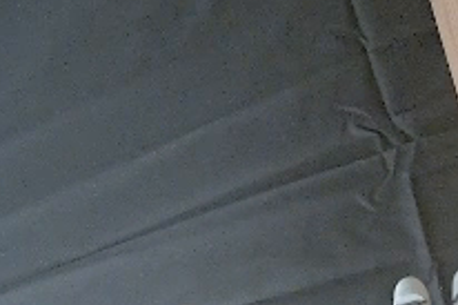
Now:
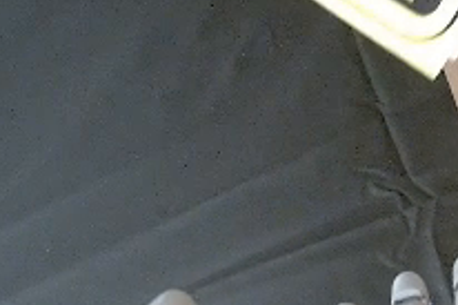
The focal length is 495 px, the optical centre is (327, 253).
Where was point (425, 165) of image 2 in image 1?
[407, 105]
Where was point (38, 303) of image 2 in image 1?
[17, 233]
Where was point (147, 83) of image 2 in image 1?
[123, 6]
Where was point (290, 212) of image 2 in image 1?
[269, 149]
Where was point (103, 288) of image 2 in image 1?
[81, 219]
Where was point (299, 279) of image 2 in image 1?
[276, 217]
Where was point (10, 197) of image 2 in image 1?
out of view
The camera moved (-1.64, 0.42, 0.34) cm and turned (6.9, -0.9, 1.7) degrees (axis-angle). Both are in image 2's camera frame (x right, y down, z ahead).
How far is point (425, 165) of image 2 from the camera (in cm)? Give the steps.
In image 1: (407, 105)
Lens distortion: small, but non-square pixels can throw off triangulation
Depth: about 53.0 cm
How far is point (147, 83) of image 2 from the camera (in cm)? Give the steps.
In image 1: (123, 6)
Lens distortion: small, but non-square pixels can throw off triangulation
Depth: about 62.8 cm
